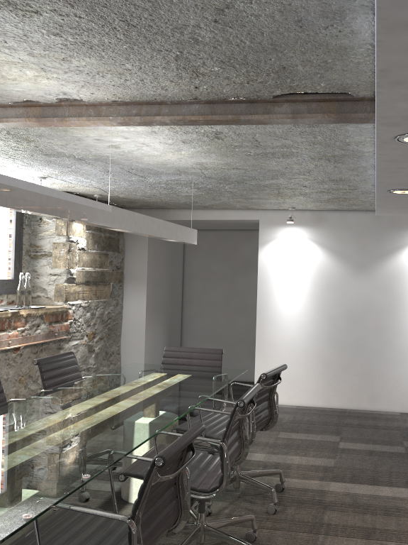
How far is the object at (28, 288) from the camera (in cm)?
538.8
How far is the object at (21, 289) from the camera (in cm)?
529.7
